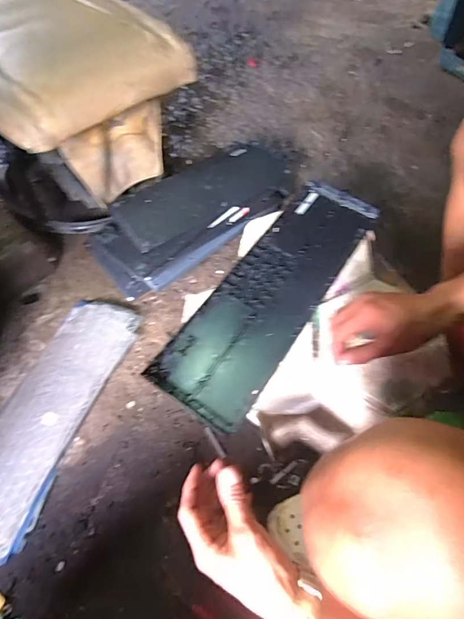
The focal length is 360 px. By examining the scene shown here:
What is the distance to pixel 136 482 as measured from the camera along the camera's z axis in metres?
0.661

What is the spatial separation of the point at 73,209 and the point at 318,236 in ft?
2.209

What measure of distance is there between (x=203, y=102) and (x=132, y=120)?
0.542 meters

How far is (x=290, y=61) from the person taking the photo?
1.361 metres

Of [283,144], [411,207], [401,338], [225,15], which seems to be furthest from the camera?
[225,15]

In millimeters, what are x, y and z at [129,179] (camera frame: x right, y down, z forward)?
(-255, -334, 939)

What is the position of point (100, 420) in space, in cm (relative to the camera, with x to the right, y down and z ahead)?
(-24.4, 21.0, 71.7)

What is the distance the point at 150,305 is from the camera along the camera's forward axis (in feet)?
2.765

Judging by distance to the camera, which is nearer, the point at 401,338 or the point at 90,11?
the point at 401,338

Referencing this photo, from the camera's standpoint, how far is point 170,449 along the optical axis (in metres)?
0.686

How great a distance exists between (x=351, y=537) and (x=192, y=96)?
1408 millimetres

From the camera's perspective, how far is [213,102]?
1.267m

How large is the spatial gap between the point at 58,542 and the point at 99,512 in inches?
2.64

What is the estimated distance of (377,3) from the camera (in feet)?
5.074

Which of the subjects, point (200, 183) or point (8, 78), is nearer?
point (8, 78)

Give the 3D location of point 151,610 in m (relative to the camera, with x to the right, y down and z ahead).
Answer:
(-0.115, 0.448, 0.564)

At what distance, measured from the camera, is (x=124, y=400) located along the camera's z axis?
0.733 meters

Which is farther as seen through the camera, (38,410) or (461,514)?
(38,410)

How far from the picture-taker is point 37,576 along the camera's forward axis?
1.946 ft

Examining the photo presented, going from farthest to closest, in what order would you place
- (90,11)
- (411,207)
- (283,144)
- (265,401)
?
(283,144) → (411,207) → (90,11) → (265,401)

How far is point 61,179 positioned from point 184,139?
1.540 feet

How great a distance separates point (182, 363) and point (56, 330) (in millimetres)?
426

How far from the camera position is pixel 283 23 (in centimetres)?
145.8
